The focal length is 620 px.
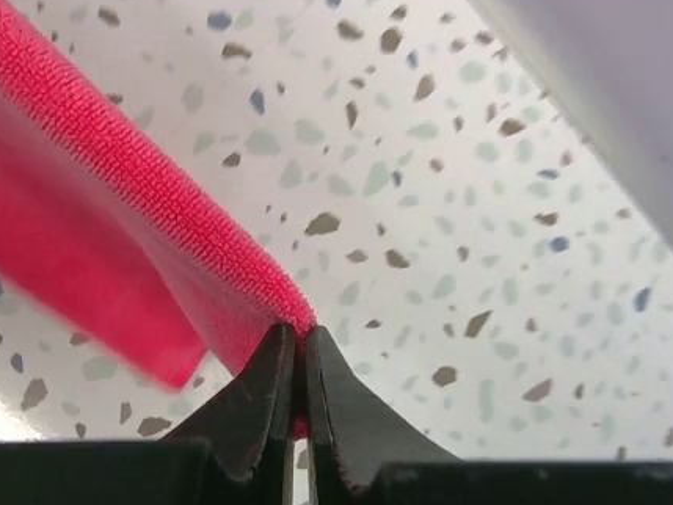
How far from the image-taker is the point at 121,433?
1.233 feet

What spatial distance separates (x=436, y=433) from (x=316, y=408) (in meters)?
0.377

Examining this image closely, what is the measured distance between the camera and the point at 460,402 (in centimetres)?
45.0

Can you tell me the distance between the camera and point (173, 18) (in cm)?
38.9

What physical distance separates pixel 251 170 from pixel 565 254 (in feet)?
0.816

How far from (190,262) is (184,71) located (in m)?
0.287

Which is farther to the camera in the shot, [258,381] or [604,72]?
[604,72]

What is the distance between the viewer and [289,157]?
412 millimetres

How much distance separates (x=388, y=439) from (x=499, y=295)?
39.7 centimetres

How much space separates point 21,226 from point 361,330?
22.4 cm

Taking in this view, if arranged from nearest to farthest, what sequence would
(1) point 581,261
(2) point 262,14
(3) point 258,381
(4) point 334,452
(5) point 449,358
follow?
1. (4) point 334,452
2. (3) point 258,381
3. (2) point 262,14
4. (5) point 449,358
5. (1) point 581,261

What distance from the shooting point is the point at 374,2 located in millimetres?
433

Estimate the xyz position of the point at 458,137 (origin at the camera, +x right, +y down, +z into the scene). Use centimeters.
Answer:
(8.8, -8.3, 45.2)

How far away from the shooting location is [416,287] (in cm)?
44.0

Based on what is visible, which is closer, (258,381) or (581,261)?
(258,381)

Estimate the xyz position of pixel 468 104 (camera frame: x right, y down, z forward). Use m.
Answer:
(0.095, -0.107, 0.455)

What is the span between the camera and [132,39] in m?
0.381

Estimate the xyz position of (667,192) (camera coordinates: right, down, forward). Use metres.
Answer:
(0.267, -0.049, 0.509)

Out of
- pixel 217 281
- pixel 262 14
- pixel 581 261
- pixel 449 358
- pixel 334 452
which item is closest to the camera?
pixel 334 452

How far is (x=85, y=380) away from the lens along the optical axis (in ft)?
1.213

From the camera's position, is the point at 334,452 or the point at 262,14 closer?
the point at 334,452

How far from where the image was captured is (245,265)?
137 mm

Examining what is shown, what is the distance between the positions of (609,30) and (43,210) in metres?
0.389
